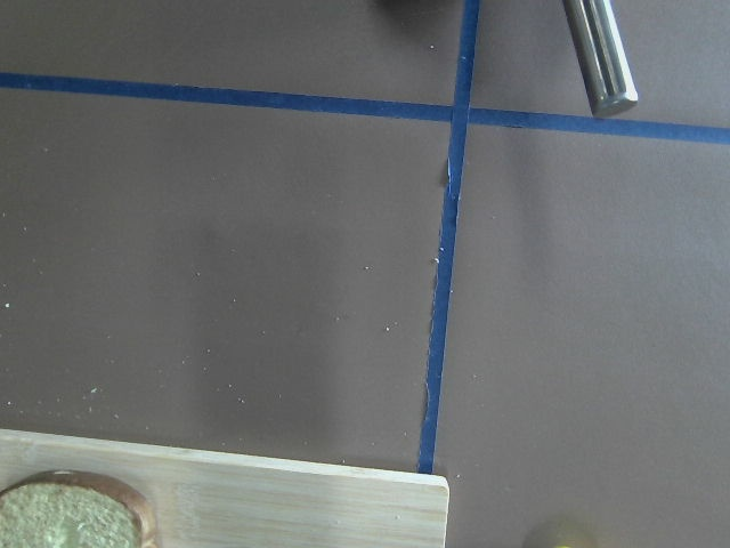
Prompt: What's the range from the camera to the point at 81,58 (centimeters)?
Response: 35.2 centimeters from the camera.

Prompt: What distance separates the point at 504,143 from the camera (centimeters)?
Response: I'd estimate 34.4 centimeters.

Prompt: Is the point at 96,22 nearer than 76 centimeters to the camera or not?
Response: yes

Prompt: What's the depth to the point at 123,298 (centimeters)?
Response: About 36.1 centimeters.

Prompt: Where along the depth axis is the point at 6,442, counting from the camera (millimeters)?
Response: Maybe 356 millimeters.

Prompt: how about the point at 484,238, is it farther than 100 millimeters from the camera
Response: yes

